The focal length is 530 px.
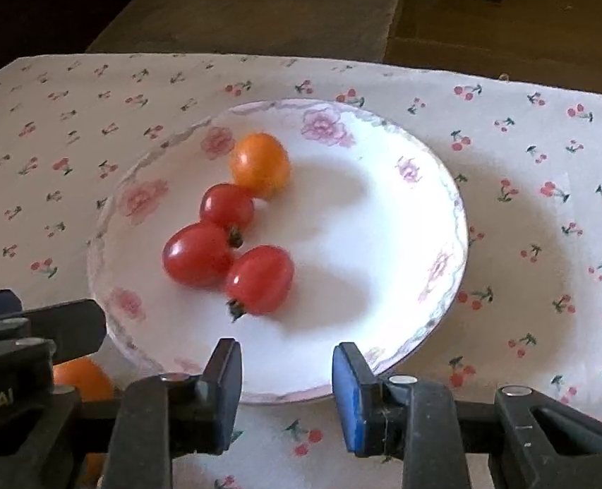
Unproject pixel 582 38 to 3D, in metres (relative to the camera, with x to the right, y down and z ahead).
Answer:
(0.536, -0.385, 0.837)

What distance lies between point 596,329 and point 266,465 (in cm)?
17.3

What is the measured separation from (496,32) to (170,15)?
2.079ft

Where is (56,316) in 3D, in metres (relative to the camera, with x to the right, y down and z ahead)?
(-0.075, 0.023, 0.148)

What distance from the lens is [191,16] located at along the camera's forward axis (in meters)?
0.458

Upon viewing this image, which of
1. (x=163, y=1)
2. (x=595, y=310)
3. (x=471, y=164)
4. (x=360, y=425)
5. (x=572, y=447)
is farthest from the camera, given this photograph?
(x=163, y=1)

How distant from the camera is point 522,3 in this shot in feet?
2.963

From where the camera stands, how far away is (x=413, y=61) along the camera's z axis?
2.652 ft

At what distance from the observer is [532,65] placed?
31.14 inches

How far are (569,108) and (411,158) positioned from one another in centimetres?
14.2

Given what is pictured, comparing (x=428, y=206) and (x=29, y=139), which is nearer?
(x=428, y=206)

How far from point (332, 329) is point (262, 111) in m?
0.139

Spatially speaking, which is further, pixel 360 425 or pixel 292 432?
pixel 292 432

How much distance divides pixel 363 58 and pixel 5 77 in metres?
0.330

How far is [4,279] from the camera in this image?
0.282 meters

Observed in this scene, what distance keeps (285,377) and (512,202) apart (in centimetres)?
16.3

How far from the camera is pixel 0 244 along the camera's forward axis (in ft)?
0.978

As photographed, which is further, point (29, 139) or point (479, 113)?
point (29, 139)

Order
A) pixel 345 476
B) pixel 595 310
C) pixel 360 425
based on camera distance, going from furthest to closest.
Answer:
pixel 595 310 → pixel 345 476 → pixel 360 425

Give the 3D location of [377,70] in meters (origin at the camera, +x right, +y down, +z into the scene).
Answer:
(0.055, -0.124, 0.358)

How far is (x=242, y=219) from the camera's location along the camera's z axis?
27.0cm

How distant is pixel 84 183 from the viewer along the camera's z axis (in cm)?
32.7

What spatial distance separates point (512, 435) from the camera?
0.076 m
